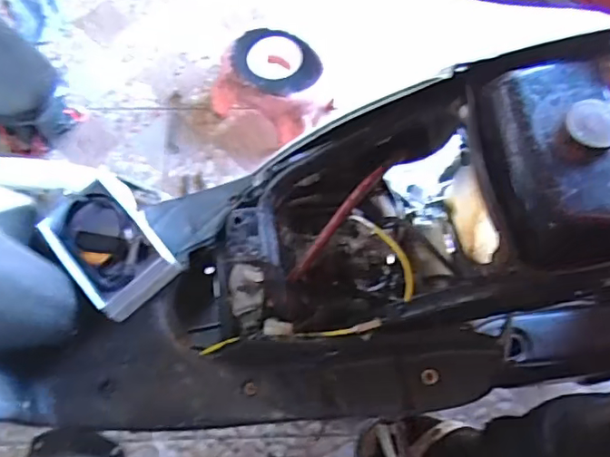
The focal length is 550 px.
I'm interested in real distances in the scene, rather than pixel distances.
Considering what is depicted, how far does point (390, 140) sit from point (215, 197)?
38.9cm

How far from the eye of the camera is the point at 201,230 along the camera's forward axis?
39.79 inches

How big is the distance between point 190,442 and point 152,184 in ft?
2.001

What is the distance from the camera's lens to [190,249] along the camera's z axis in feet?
3.268

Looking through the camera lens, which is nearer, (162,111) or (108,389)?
(108,389)

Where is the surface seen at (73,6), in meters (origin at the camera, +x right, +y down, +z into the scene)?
(-0.714, -0.683, 1.677)

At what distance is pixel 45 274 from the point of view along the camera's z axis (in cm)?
86.0

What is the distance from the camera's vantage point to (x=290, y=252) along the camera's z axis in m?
0.797

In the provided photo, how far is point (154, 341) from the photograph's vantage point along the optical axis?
940 mm

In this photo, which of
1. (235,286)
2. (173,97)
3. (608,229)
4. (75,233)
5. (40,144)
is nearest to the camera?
(608,229)

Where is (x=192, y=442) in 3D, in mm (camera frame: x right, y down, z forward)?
(-224, 429, 1098)

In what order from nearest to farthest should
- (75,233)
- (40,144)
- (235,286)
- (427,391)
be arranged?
(427,391), (235,286), (75,233), (40,144)

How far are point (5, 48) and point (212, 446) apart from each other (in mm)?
1052

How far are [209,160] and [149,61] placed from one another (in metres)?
0.389

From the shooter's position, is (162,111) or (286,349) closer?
(286,349)

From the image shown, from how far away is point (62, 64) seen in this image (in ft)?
4.941

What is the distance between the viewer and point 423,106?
0.712 meters

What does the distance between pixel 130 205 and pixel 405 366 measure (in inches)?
32.41

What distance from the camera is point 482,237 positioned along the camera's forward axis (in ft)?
2.608

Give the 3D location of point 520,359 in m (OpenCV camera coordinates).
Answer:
(0.290, 0.177, 0.762)

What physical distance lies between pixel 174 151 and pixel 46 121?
0.307 m

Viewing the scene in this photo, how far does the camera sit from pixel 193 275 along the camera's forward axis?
42.91 inches

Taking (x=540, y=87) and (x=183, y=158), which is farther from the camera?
(x=183, y=158)
